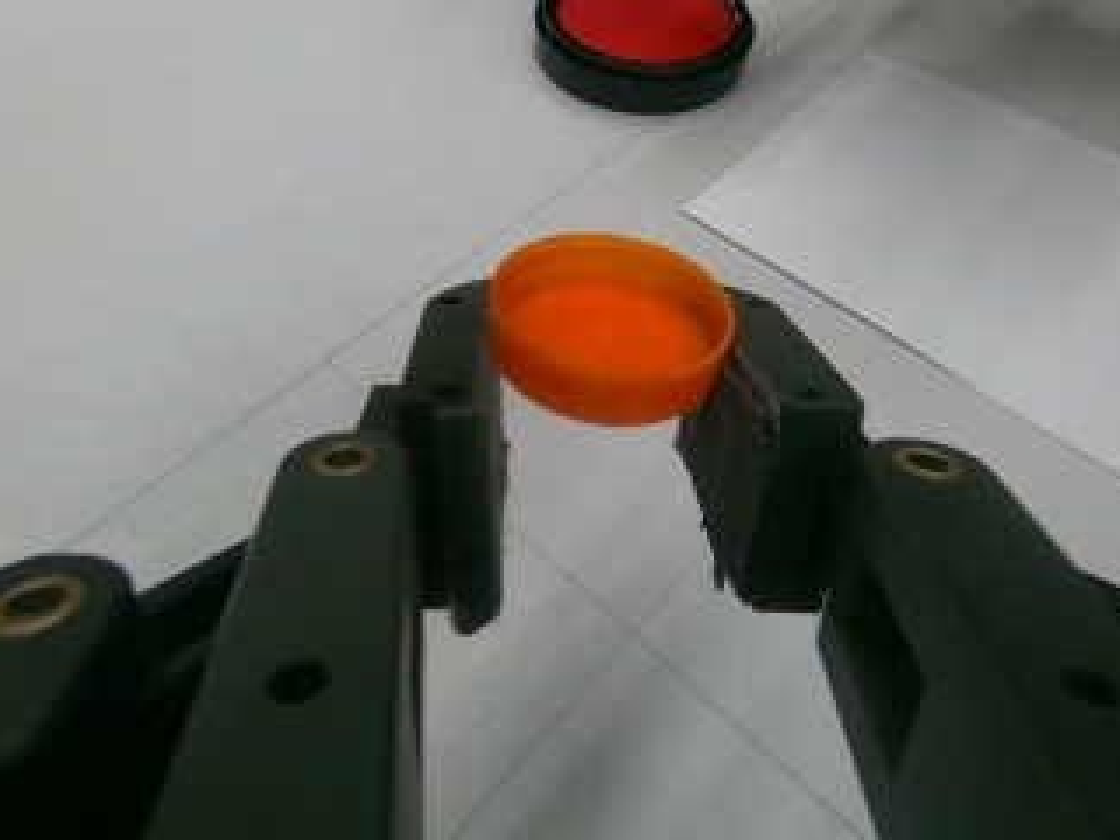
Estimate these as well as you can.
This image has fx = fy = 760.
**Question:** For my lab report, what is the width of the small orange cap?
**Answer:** approx. 3.2 cm

